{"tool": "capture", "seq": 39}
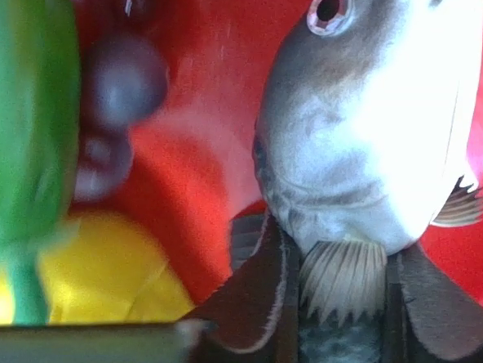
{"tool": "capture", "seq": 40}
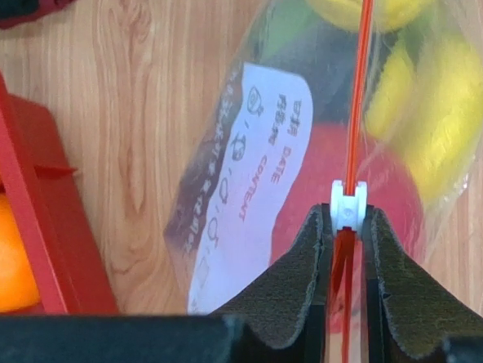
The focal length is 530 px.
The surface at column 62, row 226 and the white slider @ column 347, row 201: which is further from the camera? The surface at column 62, row 226, it's more distant.
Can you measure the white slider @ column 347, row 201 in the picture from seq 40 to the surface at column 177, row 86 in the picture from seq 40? approx 0.288 m
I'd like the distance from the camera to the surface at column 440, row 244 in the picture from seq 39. Estimated at 0.157 m.
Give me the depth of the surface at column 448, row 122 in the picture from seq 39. Depth: 0.091 m.
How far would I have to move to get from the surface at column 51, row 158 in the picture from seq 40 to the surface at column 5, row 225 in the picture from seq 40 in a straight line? Roughly 0.062 m in a straight line.
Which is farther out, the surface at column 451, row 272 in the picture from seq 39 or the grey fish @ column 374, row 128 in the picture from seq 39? That's the surface at column 451, row 272 in the picture from seq 39.
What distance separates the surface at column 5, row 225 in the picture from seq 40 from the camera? That's 0.358 m.
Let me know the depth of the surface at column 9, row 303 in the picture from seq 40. 0.366 m, roughly.
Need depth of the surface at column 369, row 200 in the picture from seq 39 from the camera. Maybe 0.097 m.
